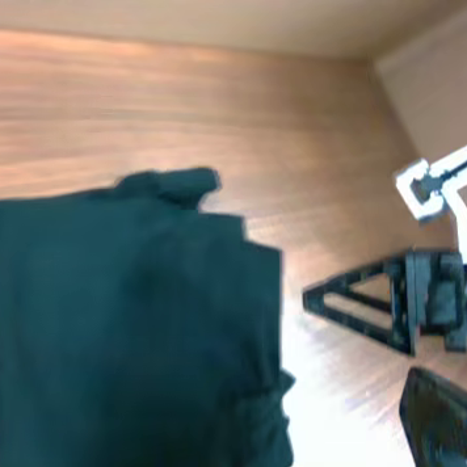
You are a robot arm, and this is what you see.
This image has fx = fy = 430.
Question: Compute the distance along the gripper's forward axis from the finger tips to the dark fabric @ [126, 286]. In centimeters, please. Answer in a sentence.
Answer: Looking down the gripper's axis, the fingertips are behind the dark fabric @ [126, 286] by 23.5 centimeters.

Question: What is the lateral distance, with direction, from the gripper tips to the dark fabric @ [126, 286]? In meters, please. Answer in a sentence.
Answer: Measured sideways from the fingers, the position of the dark fabric @ [126, 286] is 0.061 meters to the left.

